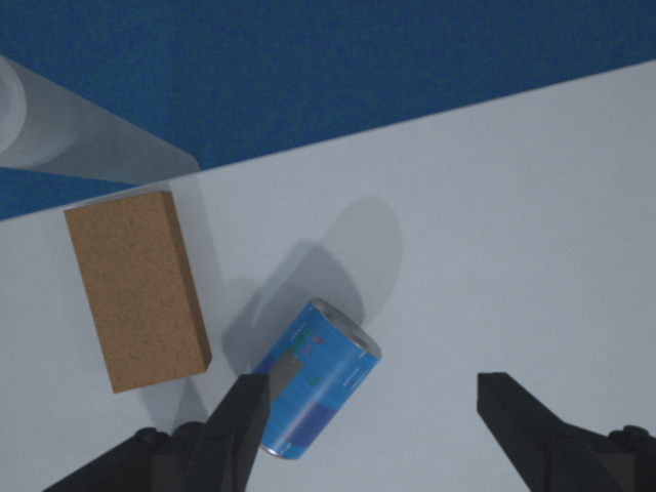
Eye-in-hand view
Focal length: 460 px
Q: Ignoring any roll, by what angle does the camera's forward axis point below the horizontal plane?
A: 82 degrees
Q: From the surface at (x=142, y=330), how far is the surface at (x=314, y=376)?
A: 5.5 inches
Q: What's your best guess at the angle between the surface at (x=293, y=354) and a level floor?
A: 45 degrees
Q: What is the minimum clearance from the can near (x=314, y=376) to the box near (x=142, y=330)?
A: 1.1 inches
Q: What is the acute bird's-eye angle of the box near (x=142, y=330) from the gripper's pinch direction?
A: 79 degrees
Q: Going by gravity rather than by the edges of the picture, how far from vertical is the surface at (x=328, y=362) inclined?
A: 83 degrees
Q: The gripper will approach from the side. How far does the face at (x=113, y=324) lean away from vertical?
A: 90 degrees
